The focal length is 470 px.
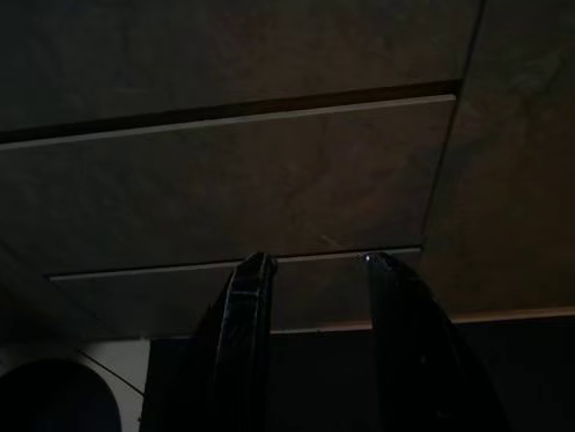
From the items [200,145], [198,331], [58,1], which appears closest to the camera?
[198,331]

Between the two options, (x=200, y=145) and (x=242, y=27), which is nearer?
(x=242, y=27)

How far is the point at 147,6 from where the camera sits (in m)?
0.299

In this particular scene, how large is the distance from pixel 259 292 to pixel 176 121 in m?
0.328

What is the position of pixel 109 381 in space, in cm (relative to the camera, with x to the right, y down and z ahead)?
(-33.7, 31.3, 88.9)

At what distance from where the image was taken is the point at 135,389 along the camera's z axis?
880 millimetres

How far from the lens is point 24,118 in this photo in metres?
0.381

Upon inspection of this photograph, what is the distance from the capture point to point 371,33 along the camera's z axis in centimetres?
32.1

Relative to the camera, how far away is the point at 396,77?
0.354 metres

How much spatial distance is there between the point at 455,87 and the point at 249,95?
0.161m

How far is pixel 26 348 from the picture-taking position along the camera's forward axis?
3.042 ft

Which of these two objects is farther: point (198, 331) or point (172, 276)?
point (172, 276)

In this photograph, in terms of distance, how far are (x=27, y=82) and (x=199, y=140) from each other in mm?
136

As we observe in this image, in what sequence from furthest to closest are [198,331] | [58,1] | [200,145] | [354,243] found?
1. [354,243]
2. [200,145]
3. [58,1]
4. [198,331]

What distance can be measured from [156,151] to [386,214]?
0.831 feet

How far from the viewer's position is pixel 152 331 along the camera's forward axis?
2.729 ft

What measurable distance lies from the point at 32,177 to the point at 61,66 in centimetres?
15.2

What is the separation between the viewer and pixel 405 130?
40.3 centimetres

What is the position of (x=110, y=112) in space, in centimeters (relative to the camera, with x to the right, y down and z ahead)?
(-14.2, -8.3, 37.7)

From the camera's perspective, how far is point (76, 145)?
1.334 feet

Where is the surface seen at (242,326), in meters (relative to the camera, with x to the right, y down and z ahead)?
(-0.007, 0.017, 0.075)

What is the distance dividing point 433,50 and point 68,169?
33.1cm
